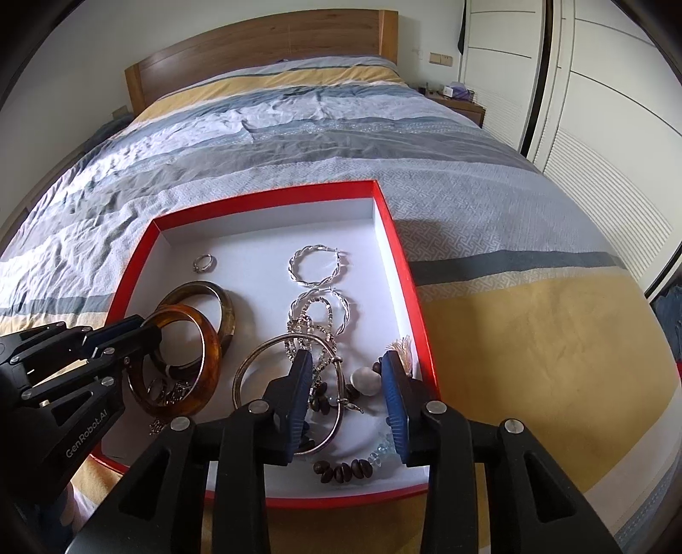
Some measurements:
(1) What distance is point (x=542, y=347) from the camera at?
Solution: Approximately 13.8 centimetres
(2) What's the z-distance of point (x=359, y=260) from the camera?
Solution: Approximately 19.3 centimetres
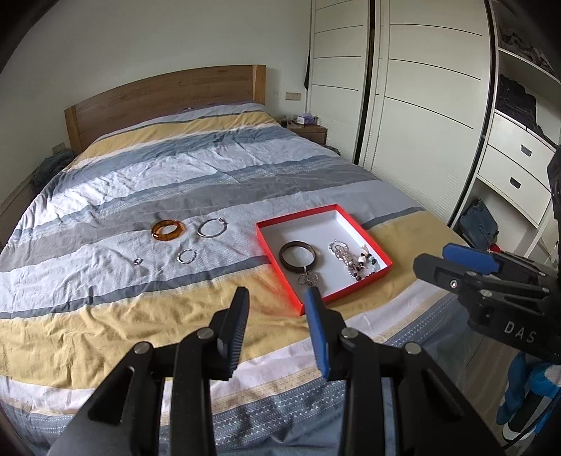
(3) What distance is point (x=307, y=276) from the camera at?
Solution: Approximately 38.4 centimetres
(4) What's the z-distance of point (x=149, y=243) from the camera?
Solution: Approximately 42.9 centimetres
